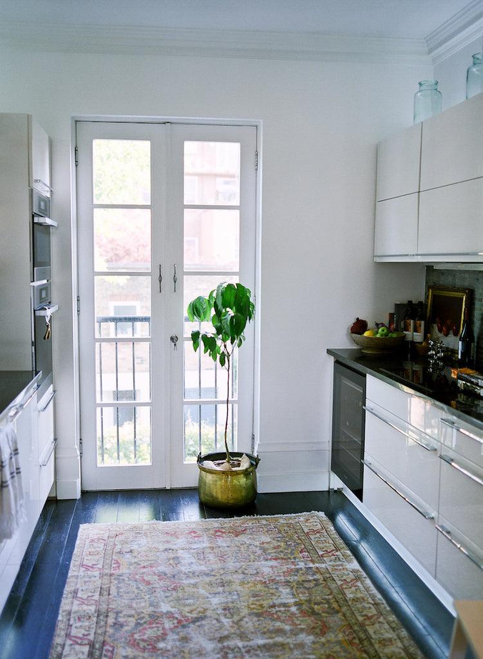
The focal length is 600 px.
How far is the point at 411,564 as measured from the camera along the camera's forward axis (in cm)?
286

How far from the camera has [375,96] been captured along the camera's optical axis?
3678mm

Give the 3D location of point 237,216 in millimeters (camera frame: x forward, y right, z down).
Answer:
(3729, -26, -697)

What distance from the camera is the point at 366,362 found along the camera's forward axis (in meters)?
3.32

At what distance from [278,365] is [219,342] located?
402 mm

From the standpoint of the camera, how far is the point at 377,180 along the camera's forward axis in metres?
3.72

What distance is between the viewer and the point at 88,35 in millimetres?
3371

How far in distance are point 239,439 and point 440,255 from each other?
5.69 feet

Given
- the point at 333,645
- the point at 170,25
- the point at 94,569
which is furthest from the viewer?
the point at 170,25

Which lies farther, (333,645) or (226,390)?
(226,390)

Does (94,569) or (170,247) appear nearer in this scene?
(94,569)

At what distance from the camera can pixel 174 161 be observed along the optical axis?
3645 millimetres

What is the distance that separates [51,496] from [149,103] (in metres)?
2.41

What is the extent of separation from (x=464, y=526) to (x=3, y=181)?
2.57m

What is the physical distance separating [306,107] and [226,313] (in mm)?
1347

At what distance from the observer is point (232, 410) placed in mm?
3891

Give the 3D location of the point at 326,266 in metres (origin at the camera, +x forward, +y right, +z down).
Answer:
(3.75, 0.53, -0.39)

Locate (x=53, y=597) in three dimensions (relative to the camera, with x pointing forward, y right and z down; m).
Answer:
(2.59, -0.80, 1.15)

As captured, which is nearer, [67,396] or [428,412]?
[428,412]

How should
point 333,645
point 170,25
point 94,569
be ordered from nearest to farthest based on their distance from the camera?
point 333,645 < point 94,569 < point 170,25

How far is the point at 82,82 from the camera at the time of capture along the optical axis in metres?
3.44

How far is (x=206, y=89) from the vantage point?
11.6 feet

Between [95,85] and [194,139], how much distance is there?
64 cm
